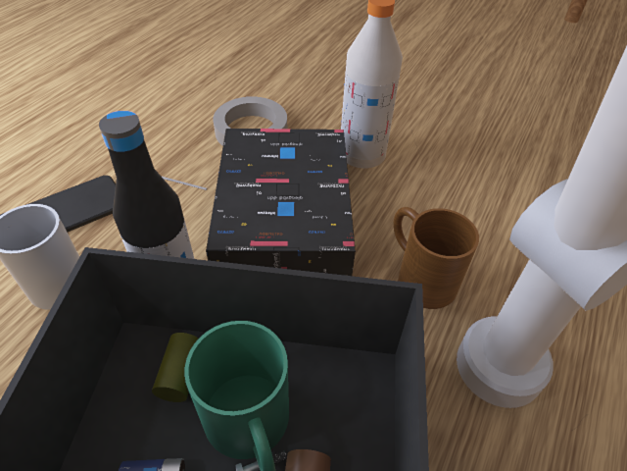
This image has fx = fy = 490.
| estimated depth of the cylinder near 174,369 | 45.7 cm |
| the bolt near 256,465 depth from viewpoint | 42.3 cm |
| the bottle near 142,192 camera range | 41.6 cm |
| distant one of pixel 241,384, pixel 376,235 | pixel 376,235 |
